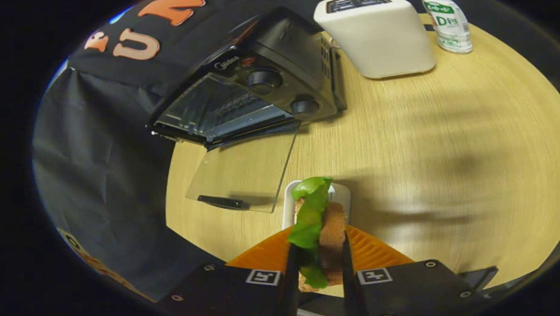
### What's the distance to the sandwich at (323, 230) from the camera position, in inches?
About 4.5 inches.

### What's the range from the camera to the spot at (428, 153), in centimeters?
About 18.9 centimeters.

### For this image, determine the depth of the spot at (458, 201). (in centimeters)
About 14.8 centimeters.

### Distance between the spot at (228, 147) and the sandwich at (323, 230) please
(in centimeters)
About 39.2 centimeters.

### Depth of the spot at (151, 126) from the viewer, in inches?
About 14.3 inches.

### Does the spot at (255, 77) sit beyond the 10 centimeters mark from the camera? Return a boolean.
True

